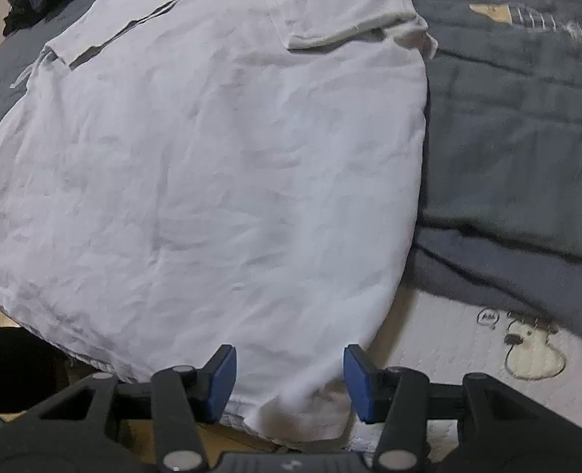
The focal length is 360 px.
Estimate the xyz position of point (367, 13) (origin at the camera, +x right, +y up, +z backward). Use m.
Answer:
(0.073, 0.219, -0.305)

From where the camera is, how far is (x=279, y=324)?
0.211 m

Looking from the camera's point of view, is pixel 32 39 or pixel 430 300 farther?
pixel 32 39

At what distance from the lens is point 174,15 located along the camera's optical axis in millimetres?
386

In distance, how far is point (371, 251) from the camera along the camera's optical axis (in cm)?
19.9

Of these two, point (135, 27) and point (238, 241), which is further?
point (135, 27)

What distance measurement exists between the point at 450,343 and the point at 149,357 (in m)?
0.197

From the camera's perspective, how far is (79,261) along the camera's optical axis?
26.9 centimetres

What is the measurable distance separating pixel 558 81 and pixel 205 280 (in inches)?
13.27

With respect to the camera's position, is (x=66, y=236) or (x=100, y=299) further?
(x=66, y=236)

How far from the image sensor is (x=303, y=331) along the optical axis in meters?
0.205

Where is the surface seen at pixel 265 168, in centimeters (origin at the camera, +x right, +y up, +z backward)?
(-1.7, 4.7, -24.9)

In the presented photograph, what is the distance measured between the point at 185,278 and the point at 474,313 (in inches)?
7.44

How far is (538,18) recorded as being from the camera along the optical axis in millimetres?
288

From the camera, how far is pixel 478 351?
0.191 meters

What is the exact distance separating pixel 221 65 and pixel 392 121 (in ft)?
0.541

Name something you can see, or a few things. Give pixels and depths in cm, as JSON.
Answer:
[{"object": "bed", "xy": [542, 142], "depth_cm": 21.6}]

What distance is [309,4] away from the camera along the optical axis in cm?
32.4
